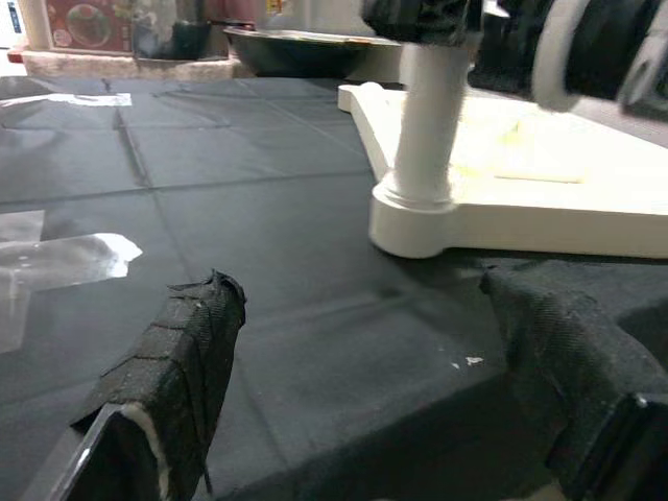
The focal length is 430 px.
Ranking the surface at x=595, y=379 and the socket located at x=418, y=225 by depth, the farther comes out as the socket located at x=418, y=225.
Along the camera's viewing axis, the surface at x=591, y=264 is 27.8 cm out.
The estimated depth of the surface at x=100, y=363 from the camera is 18.1 cm.
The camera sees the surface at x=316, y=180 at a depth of 40.5 cm.
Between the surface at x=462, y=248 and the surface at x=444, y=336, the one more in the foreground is the surface at x=444, y=336.
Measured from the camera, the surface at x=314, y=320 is 22.3 cm away.
